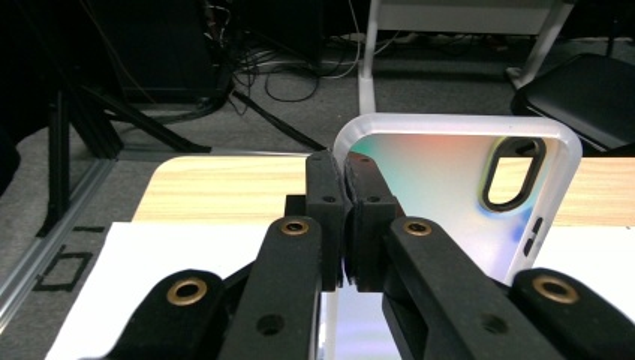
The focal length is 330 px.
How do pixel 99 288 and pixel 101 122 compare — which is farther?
pixel 101 122

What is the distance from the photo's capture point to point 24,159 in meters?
1.162

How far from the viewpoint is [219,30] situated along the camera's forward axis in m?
1.504

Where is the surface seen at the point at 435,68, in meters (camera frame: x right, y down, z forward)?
(0.592, -0.560, 1.624)

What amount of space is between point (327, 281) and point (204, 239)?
0.180 m

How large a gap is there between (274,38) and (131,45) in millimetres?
637

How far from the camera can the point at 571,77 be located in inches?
31.00

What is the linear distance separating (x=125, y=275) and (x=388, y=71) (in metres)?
1.581

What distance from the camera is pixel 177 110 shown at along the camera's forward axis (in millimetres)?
1369

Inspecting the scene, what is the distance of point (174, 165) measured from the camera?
322 millimetres

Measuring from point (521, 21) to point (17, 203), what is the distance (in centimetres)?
196.0

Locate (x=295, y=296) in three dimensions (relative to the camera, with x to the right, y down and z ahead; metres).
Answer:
(-0.004, 0.020, 0.056)

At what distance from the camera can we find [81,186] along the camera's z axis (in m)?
1.076

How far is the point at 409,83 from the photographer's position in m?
1.534

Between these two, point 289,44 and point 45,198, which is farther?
point 289,44

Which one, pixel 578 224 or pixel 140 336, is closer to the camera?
pixel 140 336

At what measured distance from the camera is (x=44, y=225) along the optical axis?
0.949 m
